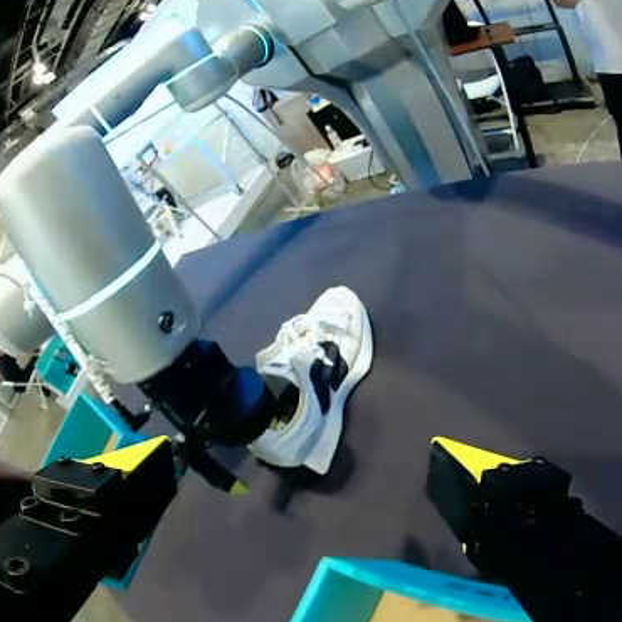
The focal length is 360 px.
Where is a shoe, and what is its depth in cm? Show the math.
Position in the image: (323, 350)
Edge pixels: (257, 355), (349, 393)
Size in pixels = sqrt((349 - 257)^2 + (393 - 355)^2) = 100 px
Real size: about 13.2 cm
Distance from the camera = focal length * real size / size in pixels = 360 * 13.2 / 100 = 47.5 cm
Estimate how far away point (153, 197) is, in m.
3.654
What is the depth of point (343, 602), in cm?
22.5
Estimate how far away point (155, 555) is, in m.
0.467
